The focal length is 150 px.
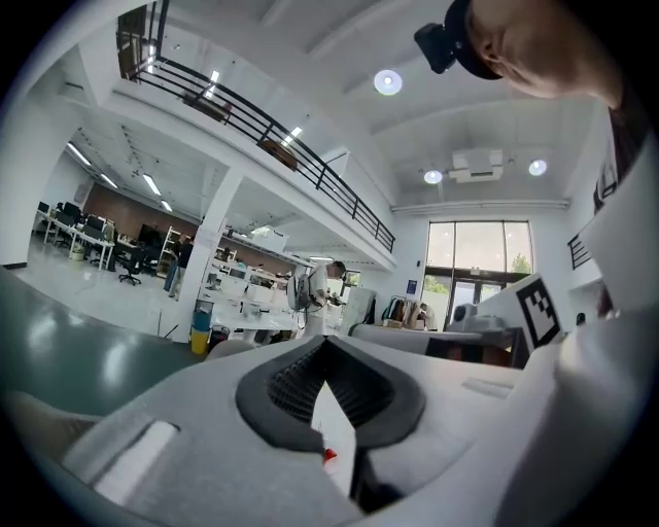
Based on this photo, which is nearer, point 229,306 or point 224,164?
point 224,164

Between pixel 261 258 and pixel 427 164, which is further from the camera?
pixel 261 258

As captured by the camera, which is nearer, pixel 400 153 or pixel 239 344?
pixel 239 344

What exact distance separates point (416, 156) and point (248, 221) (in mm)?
5523

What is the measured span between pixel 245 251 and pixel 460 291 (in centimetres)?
833.8

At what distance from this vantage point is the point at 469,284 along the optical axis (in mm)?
3838

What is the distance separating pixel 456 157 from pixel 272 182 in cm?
467.5

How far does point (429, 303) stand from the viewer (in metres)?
4.386

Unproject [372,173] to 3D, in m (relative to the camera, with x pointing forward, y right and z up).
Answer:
(4.285, 1.333, 2.711)

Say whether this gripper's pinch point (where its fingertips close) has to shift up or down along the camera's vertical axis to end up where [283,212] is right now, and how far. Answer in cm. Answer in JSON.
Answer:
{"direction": "up", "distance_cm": 116.2}

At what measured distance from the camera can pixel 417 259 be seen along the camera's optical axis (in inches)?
192.04

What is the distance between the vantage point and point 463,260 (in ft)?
13.527

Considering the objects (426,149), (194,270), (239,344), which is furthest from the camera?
(426,149)

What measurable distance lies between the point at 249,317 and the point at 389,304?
4038 mm

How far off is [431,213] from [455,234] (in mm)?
1114

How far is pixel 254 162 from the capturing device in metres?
1.857

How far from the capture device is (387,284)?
515.6cm

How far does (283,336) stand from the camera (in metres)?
2.729

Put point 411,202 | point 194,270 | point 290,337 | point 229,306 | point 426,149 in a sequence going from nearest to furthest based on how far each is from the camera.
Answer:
1. point 194,270
2. point 229,306
3. point 290,337
4. point 426,149
5. point 411,202

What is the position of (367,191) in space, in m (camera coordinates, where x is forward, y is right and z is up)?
(4.416, 1.169, 2.131)

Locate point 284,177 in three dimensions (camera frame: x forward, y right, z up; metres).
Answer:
(2.141, -0.665, 1.282)

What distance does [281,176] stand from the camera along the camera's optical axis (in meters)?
2.117

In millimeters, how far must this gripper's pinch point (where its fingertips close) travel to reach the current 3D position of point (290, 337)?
3133

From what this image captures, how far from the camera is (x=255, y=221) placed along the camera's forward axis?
4.165 metres

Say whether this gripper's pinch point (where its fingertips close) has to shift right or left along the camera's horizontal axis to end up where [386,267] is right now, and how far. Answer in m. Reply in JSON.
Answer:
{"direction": "right", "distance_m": 1.869}

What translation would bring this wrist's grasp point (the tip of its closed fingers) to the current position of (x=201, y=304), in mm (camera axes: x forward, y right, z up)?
(1368, -1486, -440)

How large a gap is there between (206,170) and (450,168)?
6.323m
